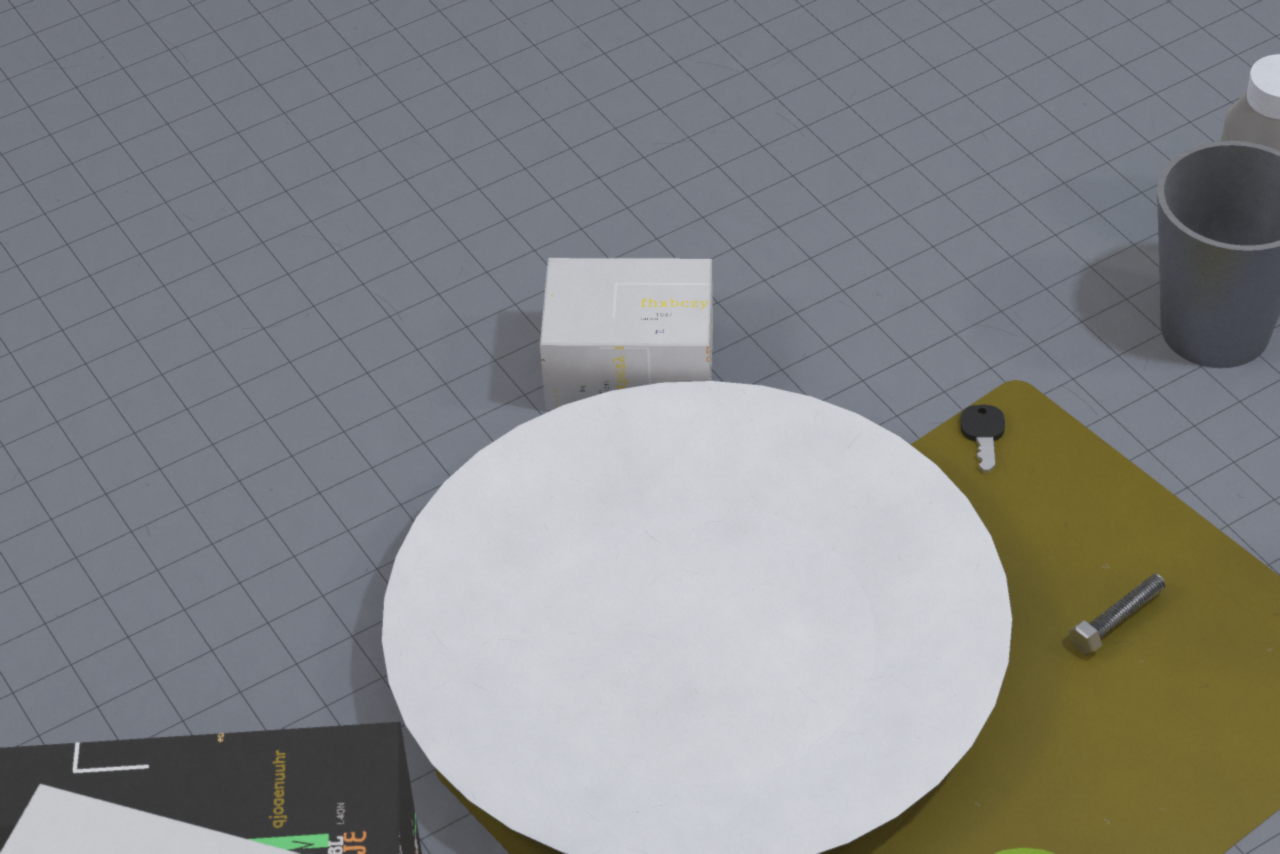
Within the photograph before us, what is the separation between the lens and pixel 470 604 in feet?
3.72

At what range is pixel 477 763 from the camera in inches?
42.11

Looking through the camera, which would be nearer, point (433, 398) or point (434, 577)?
point (434, 577)

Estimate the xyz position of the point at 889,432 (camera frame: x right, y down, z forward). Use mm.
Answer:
(108, 2, 1176)

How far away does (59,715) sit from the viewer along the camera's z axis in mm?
1116

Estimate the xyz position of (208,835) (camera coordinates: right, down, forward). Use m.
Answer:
(-0.148, 0.140, 0.927)

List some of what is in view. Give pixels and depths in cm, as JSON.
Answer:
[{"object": "plate", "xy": [696, 624], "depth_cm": 113.1}, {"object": "bolt", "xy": [1114, 615], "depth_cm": 112.1}]

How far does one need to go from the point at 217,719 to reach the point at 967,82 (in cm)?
51.7

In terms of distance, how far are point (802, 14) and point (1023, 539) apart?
0.37 meters

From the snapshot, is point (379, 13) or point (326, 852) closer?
point (326, 852)

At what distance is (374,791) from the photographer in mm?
965

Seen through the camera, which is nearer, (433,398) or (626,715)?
(626,715)

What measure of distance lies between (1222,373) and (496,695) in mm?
369

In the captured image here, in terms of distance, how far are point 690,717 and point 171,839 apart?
0.25 meters

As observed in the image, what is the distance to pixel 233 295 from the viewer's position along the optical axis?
4.202 feet

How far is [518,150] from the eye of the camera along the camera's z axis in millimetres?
1344

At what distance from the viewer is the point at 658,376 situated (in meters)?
1.20

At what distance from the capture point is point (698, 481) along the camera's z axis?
1.18 meters
